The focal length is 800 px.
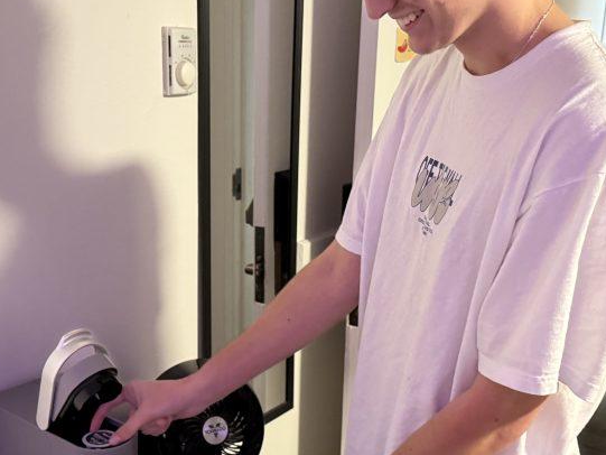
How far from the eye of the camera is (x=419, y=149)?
101 centimetres

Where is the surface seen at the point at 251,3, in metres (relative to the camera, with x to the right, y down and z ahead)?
(-0.10, -0.43, 1.56)

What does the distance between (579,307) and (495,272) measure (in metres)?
0.09

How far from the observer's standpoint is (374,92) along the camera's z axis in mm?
1669

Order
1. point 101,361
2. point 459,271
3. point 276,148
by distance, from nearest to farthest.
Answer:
point 459,271 → point 101,361 → point 276,148

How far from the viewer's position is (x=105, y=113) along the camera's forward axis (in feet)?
4.10

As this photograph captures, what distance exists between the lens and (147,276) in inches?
55.2

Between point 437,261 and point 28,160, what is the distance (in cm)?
62

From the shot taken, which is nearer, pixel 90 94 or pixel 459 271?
pixel 459 271

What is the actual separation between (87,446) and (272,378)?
794 mm

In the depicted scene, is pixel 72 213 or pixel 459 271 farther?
pixel 72 213

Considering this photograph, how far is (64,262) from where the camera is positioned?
1.25m

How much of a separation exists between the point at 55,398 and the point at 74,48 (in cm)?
51

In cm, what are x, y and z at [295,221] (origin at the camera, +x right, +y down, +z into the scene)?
(-2, -1, 177)

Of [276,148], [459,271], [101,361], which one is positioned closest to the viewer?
[459,271]

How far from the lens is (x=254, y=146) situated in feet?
5.37

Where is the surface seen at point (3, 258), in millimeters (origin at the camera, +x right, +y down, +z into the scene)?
(-436, 45, 1146)

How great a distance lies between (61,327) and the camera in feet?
4.15

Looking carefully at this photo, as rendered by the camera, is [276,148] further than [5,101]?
Yes

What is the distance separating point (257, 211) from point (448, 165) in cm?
78

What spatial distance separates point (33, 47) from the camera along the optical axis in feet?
3.70

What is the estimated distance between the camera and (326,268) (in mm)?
1195

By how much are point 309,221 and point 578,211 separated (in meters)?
1.06
